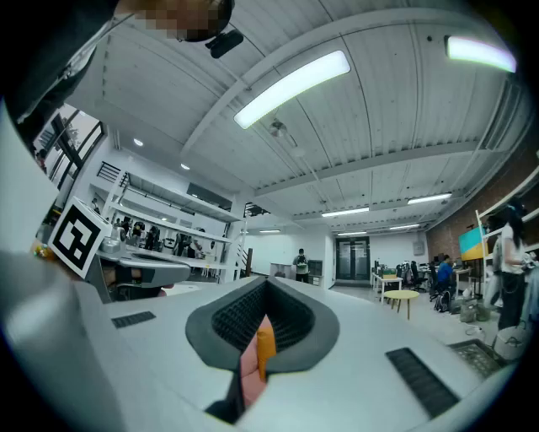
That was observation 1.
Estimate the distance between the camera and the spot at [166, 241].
5.15 meters or so.
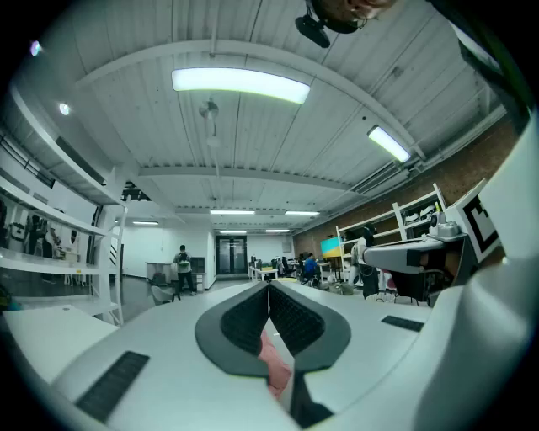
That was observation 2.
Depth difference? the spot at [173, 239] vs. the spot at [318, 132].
Something like 2.65 meters.
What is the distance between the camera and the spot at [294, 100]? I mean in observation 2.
The depth is 0.97 meters.
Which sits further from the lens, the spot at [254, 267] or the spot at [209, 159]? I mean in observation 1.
I think the spot at [254, 267].
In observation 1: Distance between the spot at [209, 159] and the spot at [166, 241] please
That's roughly 5.32 meters.
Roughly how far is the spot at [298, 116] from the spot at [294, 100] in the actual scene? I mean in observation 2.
About 0.56 meters.
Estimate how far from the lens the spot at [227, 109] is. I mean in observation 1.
Around 1.38 meters.
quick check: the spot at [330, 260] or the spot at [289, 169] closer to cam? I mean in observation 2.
Looks like the spot at [289, 169].
